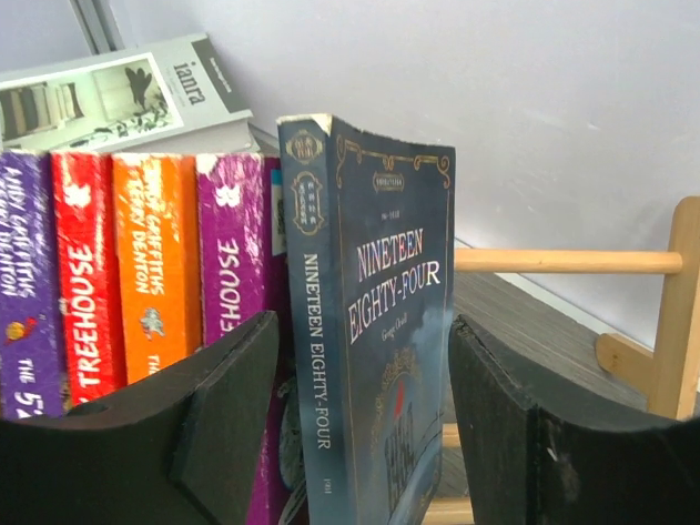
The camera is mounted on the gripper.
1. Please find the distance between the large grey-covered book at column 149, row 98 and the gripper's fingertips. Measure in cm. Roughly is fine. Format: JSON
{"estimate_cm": 38}
